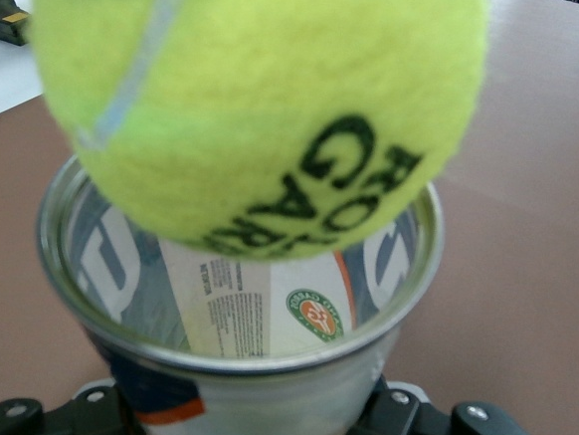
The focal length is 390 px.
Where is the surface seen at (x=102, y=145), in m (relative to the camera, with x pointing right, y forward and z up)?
(-0.030, 0.062, 0.012)

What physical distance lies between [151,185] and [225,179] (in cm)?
1.3

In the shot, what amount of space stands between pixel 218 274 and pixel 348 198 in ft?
0.380

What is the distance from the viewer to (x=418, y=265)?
0.092m

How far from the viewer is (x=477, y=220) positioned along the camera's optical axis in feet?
1.217

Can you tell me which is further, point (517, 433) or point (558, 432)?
point (558, 432)

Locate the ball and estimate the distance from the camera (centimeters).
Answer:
[260, 109], 5.7 centimeters

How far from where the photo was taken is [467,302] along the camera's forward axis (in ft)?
1.007

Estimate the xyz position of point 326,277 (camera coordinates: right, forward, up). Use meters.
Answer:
(0.017, 0.178, -0.028)

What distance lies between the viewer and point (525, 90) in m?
0.563

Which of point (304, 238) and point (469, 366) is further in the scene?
point (469, 366)

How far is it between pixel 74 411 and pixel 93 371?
166mm

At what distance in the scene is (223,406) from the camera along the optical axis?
0.084m

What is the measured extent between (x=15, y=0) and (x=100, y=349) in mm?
824

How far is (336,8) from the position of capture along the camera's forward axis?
54 millimetres

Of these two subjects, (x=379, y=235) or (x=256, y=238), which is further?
(x=379, y=235)

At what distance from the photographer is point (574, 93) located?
0.568 m

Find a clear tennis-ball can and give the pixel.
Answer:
[281, 407]

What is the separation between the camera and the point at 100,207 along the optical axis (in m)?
0.124
